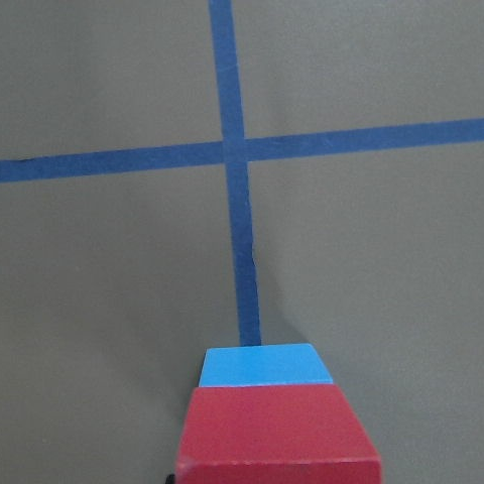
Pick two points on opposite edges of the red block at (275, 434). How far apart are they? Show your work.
Real size ~ 5.1 cm
Edges: (183, 434), (365, 434)
Size in pixels = 365 - 183 = 182 px
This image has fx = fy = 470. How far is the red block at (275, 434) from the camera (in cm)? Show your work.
Depth = focal length * real size / size in pixels = 470 * 5.1 / 182 = 13.2 cm
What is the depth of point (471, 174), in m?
0.210
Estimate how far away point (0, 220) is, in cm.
21.3
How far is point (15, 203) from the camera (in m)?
0.212
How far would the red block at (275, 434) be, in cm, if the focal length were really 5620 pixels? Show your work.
Depth = focal length * real size / size in pixels = 5620 * 5.1 / 182 = 157.5 cm
